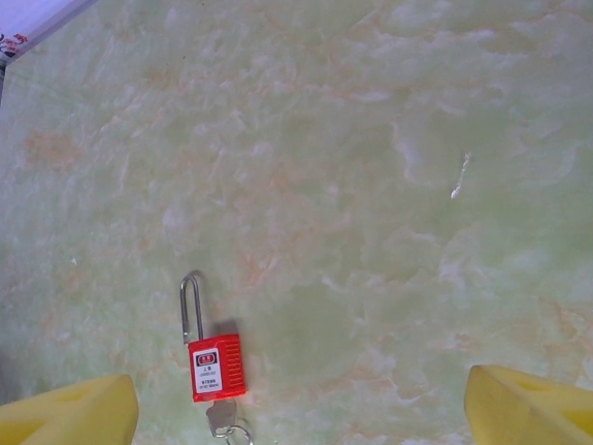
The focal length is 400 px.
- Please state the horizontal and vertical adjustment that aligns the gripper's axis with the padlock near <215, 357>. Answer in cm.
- left 6.0 centimetres / down 13.8 centimetres
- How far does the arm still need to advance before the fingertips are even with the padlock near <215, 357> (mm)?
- 163 millimetres
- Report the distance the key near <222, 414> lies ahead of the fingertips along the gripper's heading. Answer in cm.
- 14.4 centimetres
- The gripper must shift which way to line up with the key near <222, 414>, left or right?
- left
